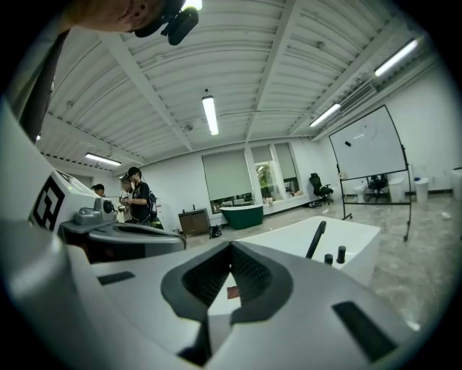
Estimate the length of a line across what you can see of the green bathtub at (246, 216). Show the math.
True span ~ 101.6 cm
Edge pixels: (226, 218), (263, 215)
Span in pixels = sqrt((263 - 226)**2 + (218 - 215)**2) = 37 px
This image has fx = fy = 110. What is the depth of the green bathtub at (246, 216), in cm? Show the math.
Distance = focal length * true span / span in pixels = 110 * 101.6 / 37 = 302.1 cm
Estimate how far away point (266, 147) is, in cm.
380.7
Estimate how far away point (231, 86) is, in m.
1.536
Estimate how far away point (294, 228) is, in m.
1.008
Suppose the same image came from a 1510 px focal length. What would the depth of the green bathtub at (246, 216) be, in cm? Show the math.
Distance = focal length * true span / span in pixels = 1510 * 101.6 / 37 = 4146.4 cm
